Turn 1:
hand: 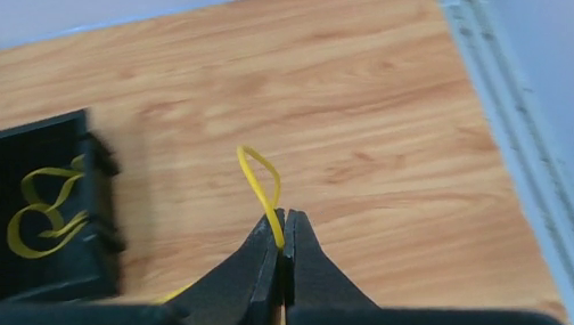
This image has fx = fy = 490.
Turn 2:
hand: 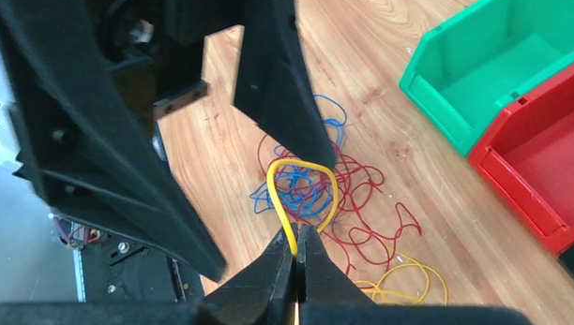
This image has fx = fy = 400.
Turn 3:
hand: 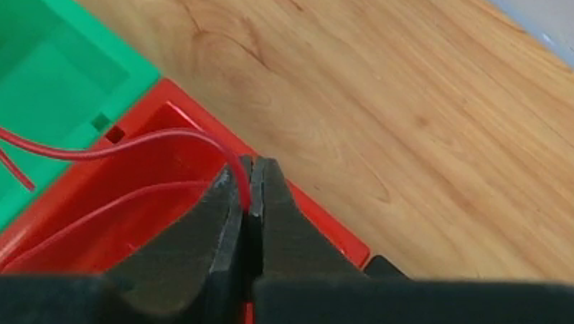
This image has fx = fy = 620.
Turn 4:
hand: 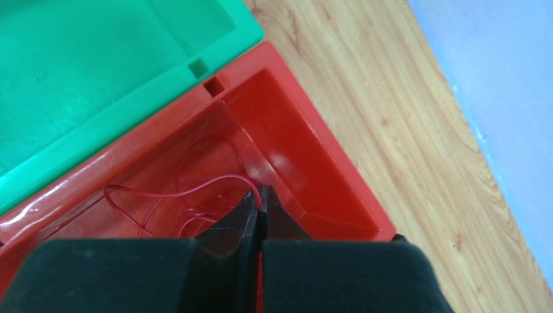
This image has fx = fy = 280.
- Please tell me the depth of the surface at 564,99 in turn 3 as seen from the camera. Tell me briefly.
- Roughly 381 mm from the viewpoint.
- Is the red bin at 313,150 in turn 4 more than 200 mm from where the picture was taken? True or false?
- false
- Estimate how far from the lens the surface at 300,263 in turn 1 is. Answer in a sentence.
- The camera is 98 mm from the surface at 300,263 in turn 1.
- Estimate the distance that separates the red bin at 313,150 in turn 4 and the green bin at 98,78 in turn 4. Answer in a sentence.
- It comes to 134 mm.
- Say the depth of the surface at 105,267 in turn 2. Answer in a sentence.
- That's 521 mm.
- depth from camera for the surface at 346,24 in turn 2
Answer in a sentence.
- It's about 576 mm away.
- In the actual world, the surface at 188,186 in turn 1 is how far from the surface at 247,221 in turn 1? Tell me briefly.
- Estimated: 79 mm.
